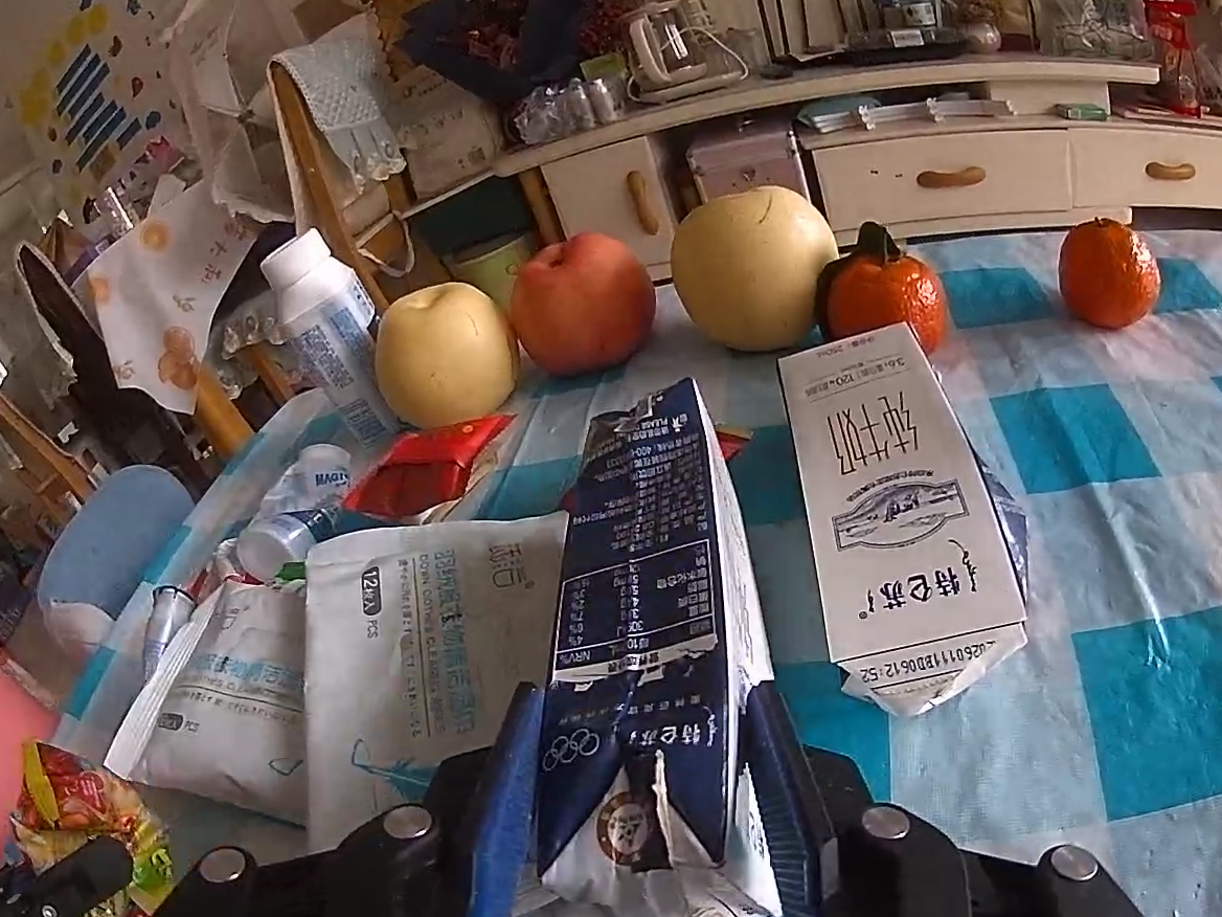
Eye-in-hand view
[request] Does the red apple measure less than 5 cm in width?
A. No
B. Yes
[reply] A
[request] Taking the crushed dark blue milk carton at (648, 822) as the reference, is the red apple closer or farther from the camera's point of view?
A. farther
B. closer
[reply] A
[request] is the red apple down or up from the crushed dark blue milk carton at (648, 822) in the photo? choose one
A. up
B. down
[reply] A
